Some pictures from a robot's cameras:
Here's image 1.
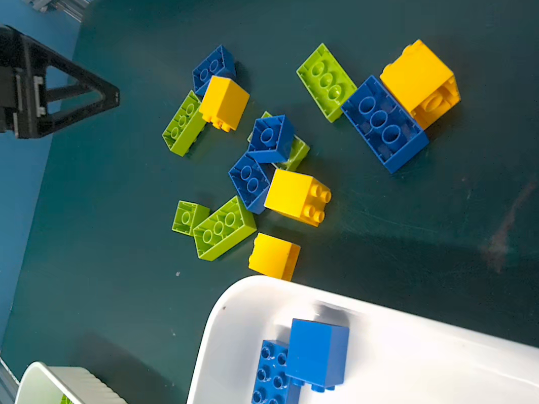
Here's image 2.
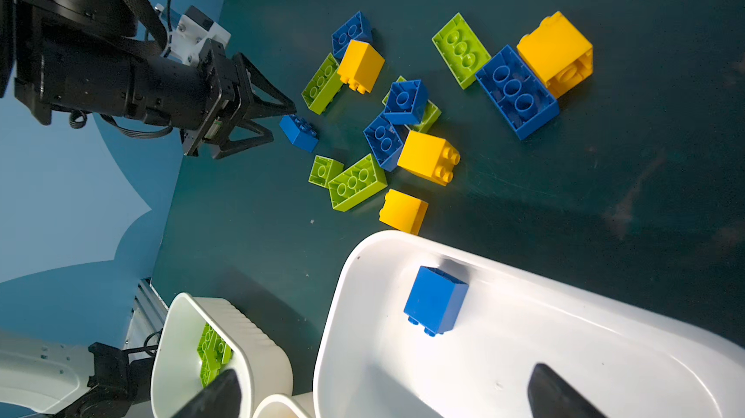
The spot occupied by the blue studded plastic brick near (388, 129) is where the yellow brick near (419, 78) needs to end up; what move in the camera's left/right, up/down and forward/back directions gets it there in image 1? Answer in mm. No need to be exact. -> 14 millimeters to the left, then 26 millimeters down, then 17 millimeters forward.
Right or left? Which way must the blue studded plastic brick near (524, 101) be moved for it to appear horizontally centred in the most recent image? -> Left.
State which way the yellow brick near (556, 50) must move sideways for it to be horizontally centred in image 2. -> Left.
